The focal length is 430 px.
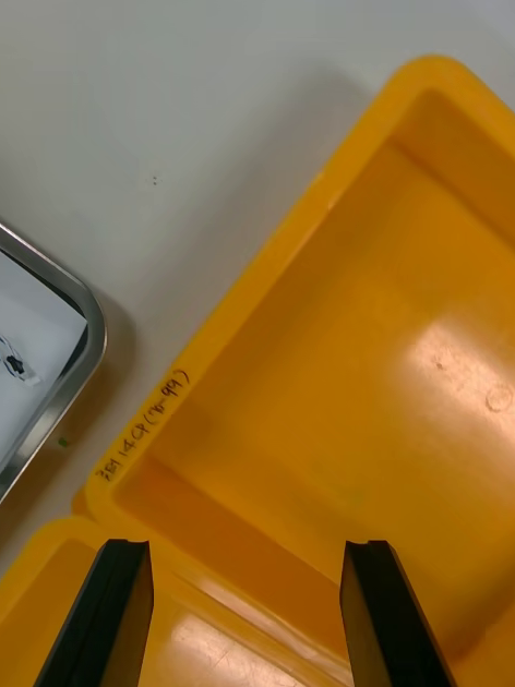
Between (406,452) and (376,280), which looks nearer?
(376,280)

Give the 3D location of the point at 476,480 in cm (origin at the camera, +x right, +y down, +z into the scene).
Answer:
(16.0, 10.0, 31.5)

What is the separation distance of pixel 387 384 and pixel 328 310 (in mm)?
67

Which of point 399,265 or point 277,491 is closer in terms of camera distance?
point 399,265

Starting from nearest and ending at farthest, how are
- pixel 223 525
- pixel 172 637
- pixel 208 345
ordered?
1. pixel 208 345
2. pixel 223 525
3. pixel 172 637

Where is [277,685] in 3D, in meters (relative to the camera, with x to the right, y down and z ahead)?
(0.016, 0.274, 0.341)

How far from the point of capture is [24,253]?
0.865 ft

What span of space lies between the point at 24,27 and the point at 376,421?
1.105 feet

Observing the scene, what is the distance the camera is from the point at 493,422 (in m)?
0.308

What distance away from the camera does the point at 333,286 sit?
0.947ft

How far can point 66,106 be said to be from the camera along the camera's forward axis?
26.3cm

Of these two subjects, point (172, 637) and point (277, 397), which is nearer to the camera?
point (277, 397)

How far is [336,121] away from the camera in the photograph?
270 millimetres

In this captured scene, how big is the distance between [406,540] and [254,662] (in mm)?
156

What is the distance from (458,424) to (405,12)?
268 mm

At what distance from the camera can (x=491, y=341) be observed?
0.977 feet

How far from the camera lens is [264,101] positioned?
26.7 centimetres

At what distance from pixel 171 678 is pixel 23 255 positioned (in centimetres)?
33.9

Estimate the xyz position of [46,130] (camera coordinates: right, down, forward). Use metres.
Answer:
(-0.133, -0.134, 0.265)

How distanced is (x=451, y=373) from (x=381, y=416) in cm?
5.6

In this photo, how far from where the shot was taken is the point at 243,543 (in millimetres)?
296

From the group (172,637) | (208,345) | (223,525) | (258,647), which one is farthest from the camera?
(172,637)

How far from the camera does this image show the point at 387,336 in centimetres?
29.5
